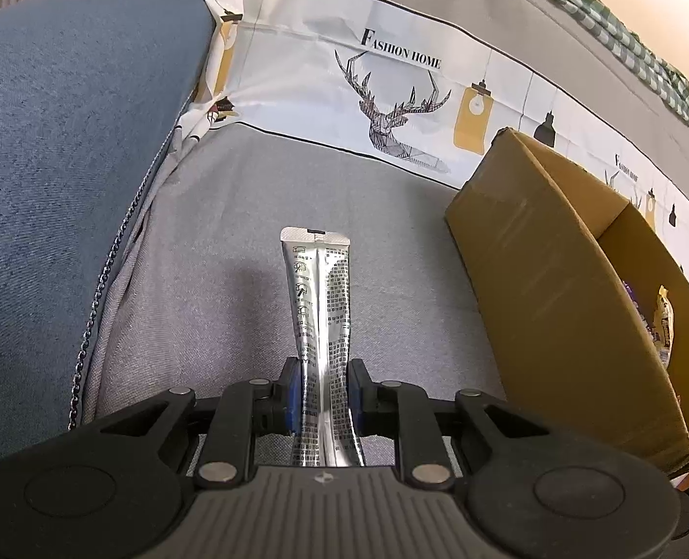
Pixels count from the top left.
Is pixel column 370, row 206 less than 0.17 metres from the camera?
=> no
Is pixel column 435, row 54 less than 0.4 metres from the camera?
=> no
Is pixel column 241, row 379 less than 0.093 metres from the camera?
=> no
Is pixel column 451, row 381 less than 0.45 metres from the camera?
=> yes
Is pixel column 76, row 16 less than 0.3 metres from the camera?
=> yes
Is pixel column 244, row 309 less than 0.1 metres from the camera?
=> no
